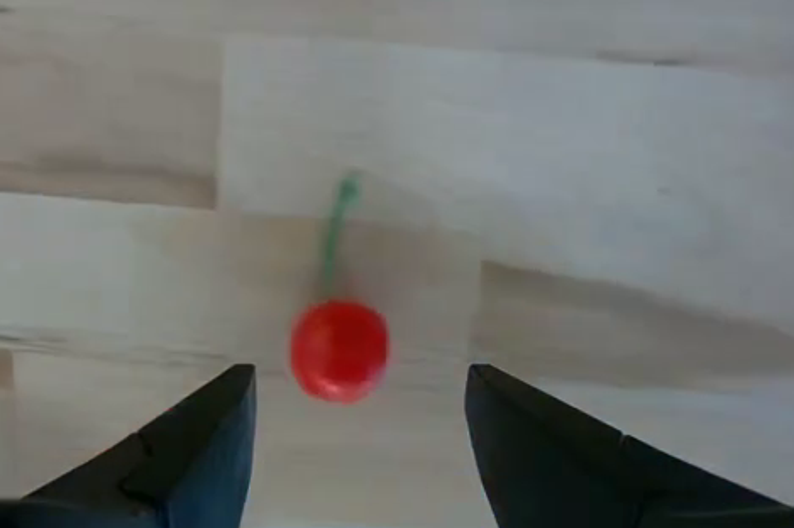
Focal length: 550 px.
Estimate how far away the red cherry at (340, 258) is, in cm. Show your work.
Physical span: about 5.1 cm
Endpoints: (340, 181), (340, 401)
Span in the image = 401 - 181 = 220 px
Depth = focal length * physical span / span in the image = 550 * 5.1 / 220 = 12.8 cm
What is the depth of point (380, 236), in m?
0.129
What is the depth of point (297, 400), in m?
0.138
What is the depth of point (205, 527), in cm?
7.2
